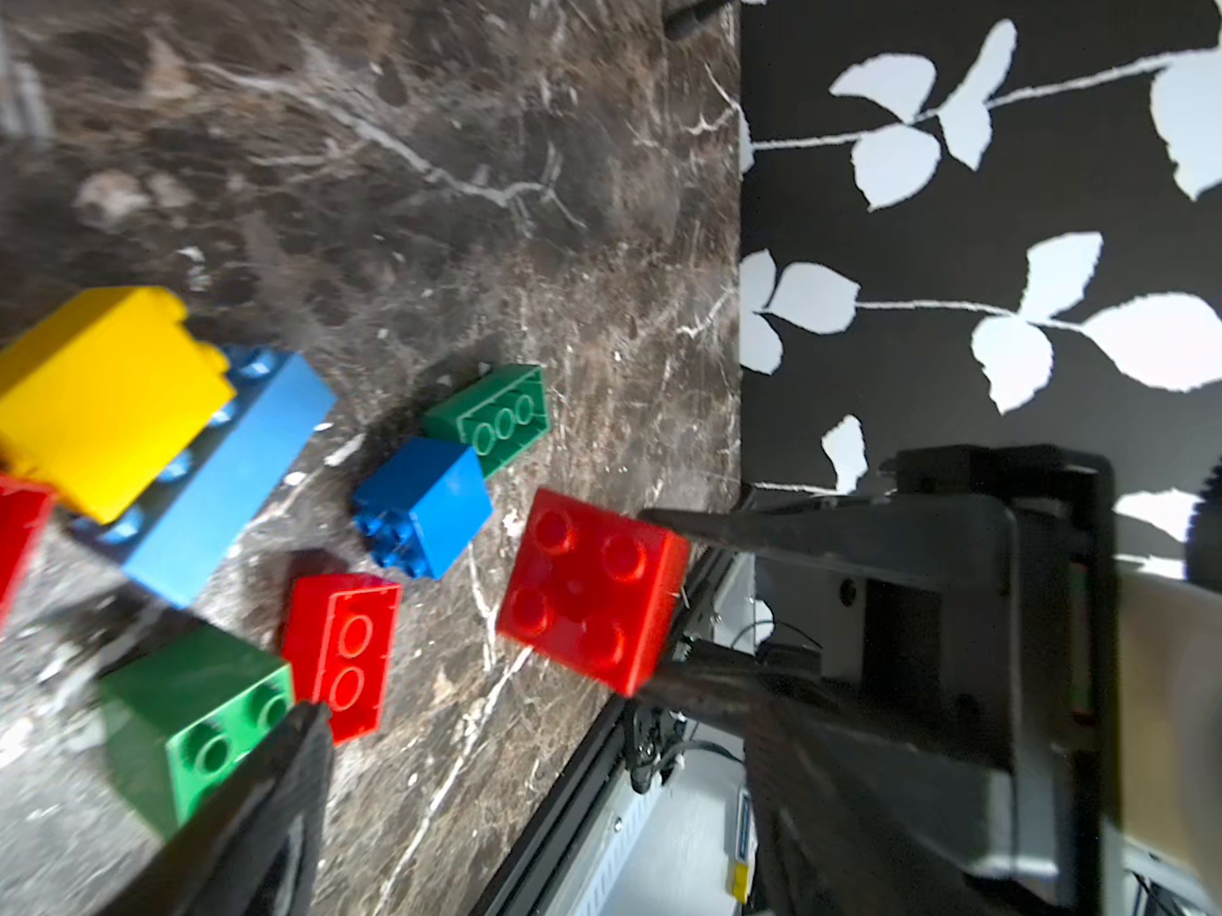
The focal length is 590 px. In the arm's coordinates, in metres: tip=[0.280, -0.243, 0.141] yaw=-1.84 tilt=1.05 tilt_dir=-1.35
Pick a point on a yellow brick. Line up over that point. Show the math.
Yellow brick: at (101, 391)
Where the gripper would land: (208, 594)
Error right in the picture ≈ -0.022 m
Error up in the picture ≈ 0.049 m
Picture right, in the arm's axes = (cos(yaw), sin(yaw)) = (cos(-1.84), sin(-1.84)) = (-0.266, -0.964)
Picture up, in the arm's axes = (-sin(yaw), cos(yaw)) = (0.964, -0.266)
Move = error right × picture right + error up × picture up = -0.022 × (-0.266, -0.964) + 0.049 × (0.964, -0.266) = (0.053, 0.008) m
Target = tip + move = (0.280, -0.243) + (0.053, 0.008) = (0.333, -0.235) m
Distance to move = √(0.053² + 0.008²) = 0.054 m
Already lined up (within 0.02 m)? 0.054 ≥ 0.02, so no
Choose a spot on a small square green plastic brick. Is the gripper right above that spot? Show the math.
Small square green plastic brick: at (196, 703)
Where the gripper would land: (208, 594)
Error right in the picture ≈ -0.002 m
Error up in the picture ≈ -0.026 m
Picture right, in the arm's axes = (cos(yaw), sin(yaw)) = (cos(-1.84), sin(-1.84)) = (-0.266, -0.964)
Picture up, in the arm's axes = (-sin(yaw), cos(yaw)) = (0.964, -0.266)
Move = error right × picture right + error up × picture up = -0.002 × (-0.266, -0.964) + (-0.026) × (0.964, -0.266) = (-0.025, 0.009) m
Target = tip + move = (0.280, -0.243) + (-0.025, 0.009) = (0.255, -0.234) m
Distance to move = √((-0.025)² + 0.009²) = 0.027 m
Lined up (within 0.02 m)? 0.027 ≥ 0.02, so no
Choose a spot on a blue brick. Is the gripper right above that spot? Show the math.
Blue brick: at (425, 505)
Where the gripper would land: (208, 594)
Error right in the picture ≈ 0.077 m
Error up in the picture ≈ 0.006 m
Picture right, in the arm's axes = (cos(yaw), sin(yaw)) = (cos(-1.84), sin(-1.84)) = (-0.266, -0.964)
Picture up, in the arm's axes = (-sin(yaw), cos(yaw)) = (0.964, -0.266)
Move = error right × picture right + error up × picture up = 0.077 × (-0.266, -0.964) + 0.006 × (0.964, -0.266) = (-0.015, -0.076) m
Target = tip + move = (0.280, -0.243) + (-0.015, -0.076) = (0.265, -0.319) m
Distance to move = √((-0.015)² + (-0.076)²) = 0.077 m
Lined up (within 0.02 m)? 0.077 ≥ 0.02, so no
